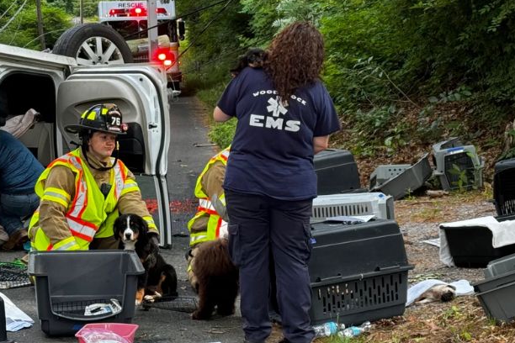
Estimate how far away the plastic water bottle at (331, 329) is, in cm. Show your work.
Edges: (314, 332), (344, 325)
True size ≈ 19.3 cm
Apparent size = √((344 − 314)² + (332 − 325)²) = 31 px
Focal length ≈ 1000 px
Depth = focal length × true size / apparent size = 1000 × 19.3 / 31 = 622.6 cm
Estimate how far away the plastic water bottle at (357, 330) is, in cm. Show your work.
Edges: (338, 335), (371, 326)
True size ≈ 22.1 cm
Apparent size = √((371 − 338)² + (335 − 326)²) = 34 px
Depth = focal length × true size / apparent size = 1000 × 22.1 / 34 = 650.0 cm
